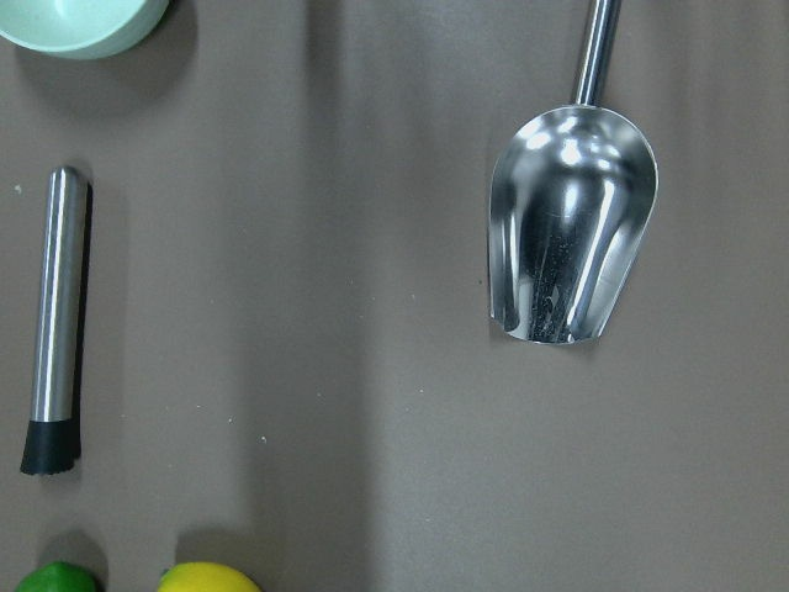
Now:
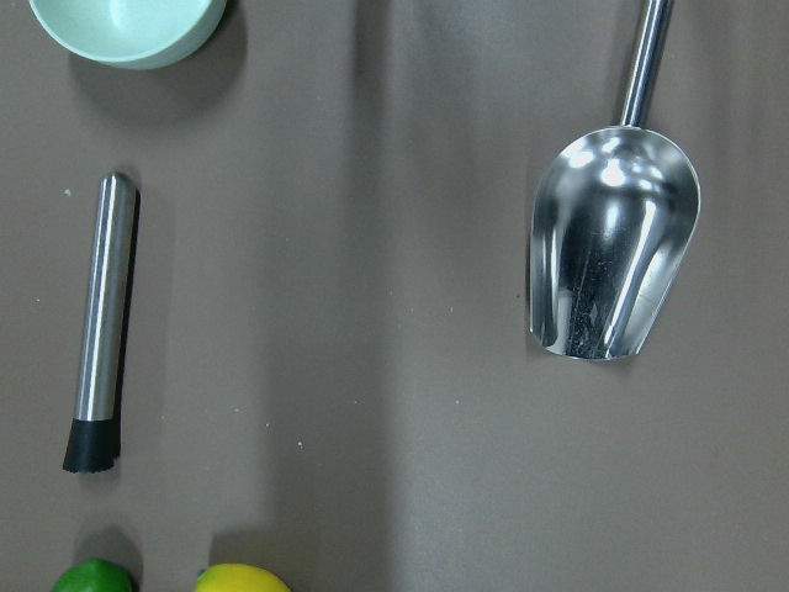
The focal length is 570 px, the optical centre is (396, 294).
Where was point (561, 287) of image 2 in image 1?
[522, 272]
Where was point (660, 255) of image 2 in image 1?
[620, 236]
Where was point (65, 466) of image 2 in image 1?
[23, 469]
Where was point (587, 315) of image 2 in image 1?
[549, 298]
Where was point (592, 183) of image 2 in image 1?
[550, 164]
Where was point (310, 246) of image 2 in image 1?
[267, 236]
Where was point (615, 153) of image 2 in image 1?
[573, 133]
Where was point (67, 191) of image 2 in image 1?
[17, 188]
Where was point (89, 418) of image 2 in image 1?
[46, 419]
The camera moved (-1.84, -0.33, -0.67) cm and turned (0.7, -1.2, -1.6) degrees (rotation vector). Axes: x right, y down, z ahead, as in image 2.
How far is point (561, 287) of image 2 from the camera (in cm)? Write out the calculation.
Same point in image 1: (522, 272)
Lens distortion: small
Corrected for the turn = (522, 272) rotated by (-0.7, 1.2, 1.6) degrees = (535, 283)
Shift in x = 535 − 561 = -26 px
Pixels from centre = 535 − 396 = 139 px
Depth = (focal length × move right − pixels from centre × move ahead) ÷ shift = (570 × (-1.84) − 139 × (-0.67)) ÷ (-26) = (-1048.8 − (-93.13)) ÷ (-26) = -955.67 ÷ (-26) = 36.8 cm
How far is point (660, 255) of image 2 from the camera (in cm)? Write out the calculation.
Same point in image 1: (620, 236)
Lens distortion: small
Corrected for the turn = (620, 236) rotated by (-0.7, 1.2, 1.6) degrees = (635, 249)
Shift in x = 635 − 660 = -25 px
Pixels from centre = 635 − 396 = 239 px
Depth = (focal length × move right − pixels from centre × move ahead) ÷ shift = (570 × (-1.84) − 239 × (-0.67)) ÷ (-25) = (-1048.8 − (-160.13)) ÷ (-25) = -888.67 ÷ (-25) = 35.5 cm
